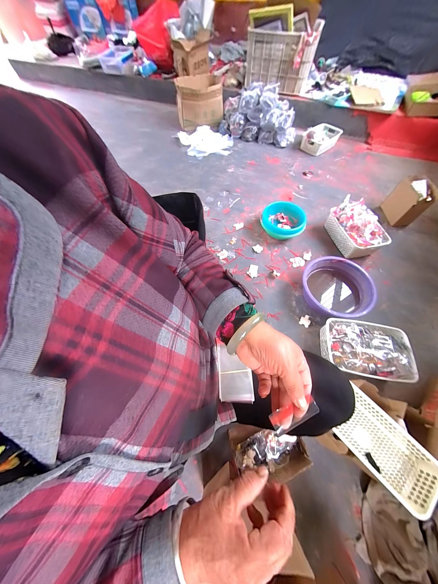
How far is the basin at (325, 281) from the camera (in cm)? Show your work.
Endpoints: (302, 287), (376, 287)
True span ≈ 33.3 cm
Span in pixels = 376 - 302 = 74 px
Focal length ≈ 190 px
Distance = focal length * true span / span in pixels = 190 * 33.3 / 74 = 85.5 cm
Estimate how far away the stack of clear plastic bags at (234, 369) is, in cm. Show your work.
Endpoints: (221, 342), (224, 402)
True span ≈ 11.6 cm
Span in pixels = sqrt((224 - 221)^2 + (402 - 342)^2) = 60 px
Distance = focal length * true span / span in pixels = 190 * 11.6 / 60 = 36.7 cm
